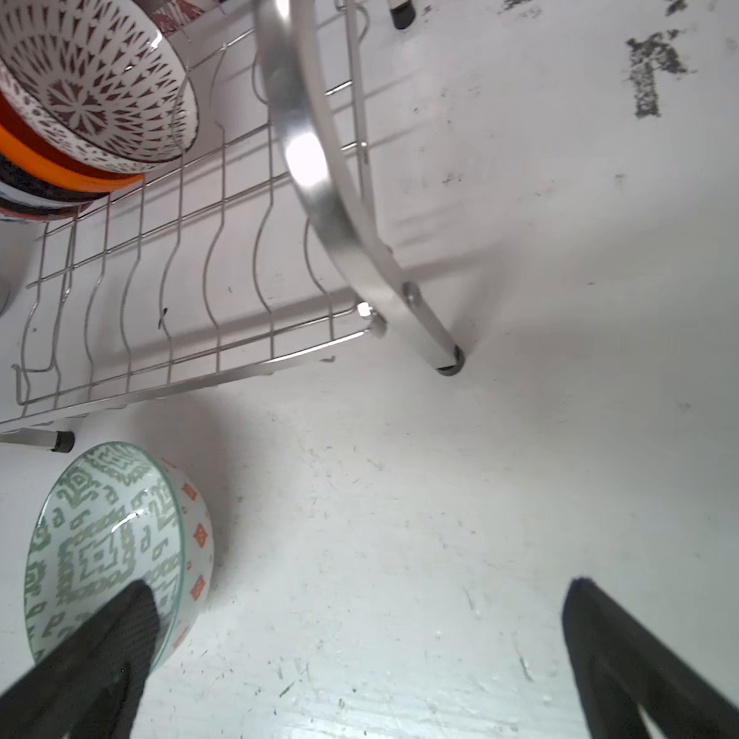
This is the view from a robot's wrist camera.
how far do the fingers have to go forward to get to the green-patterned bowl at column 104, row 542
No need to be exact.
Something like 5 in.
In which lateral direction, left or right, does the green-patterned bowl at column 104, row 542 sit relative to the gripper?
Left, that's it.
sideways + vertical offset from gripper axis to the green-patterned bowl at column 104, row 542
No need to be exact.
Shift 6 in to the left and 5 in down.
